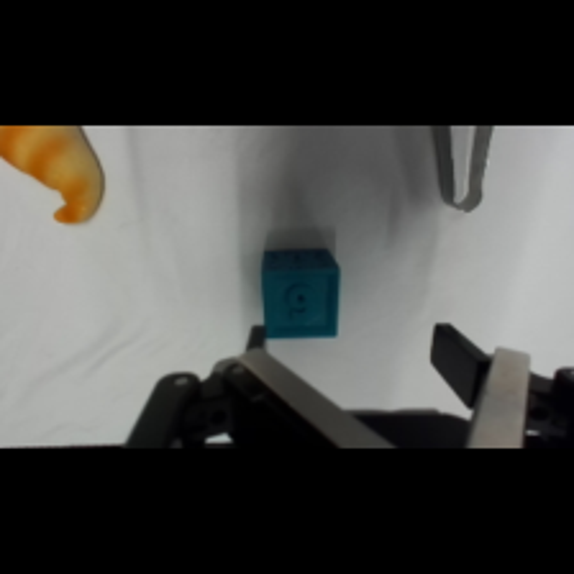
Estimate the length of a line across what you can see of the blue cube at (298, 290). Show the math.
Real size ~ 5.4 cm
Endpoints: (262, 290), (336, 290)
Apparent size = 336 - 262 = 74 px
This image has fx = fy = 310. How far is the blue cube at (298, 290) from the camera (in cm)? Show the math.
Distance = focal length * real size / apparent size = 310 * 5.4 / 74 = 22.6 cm
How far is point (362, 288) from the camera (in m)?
0.279
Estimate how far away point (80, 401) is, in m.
0.314
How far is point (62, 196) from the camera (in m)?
0.230
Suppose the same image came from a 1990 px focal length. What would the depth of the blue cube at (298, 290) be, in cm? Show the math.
Distance = focal length * real size / apparent size = 1990 * 5.4 / 74 = 145.2 cm
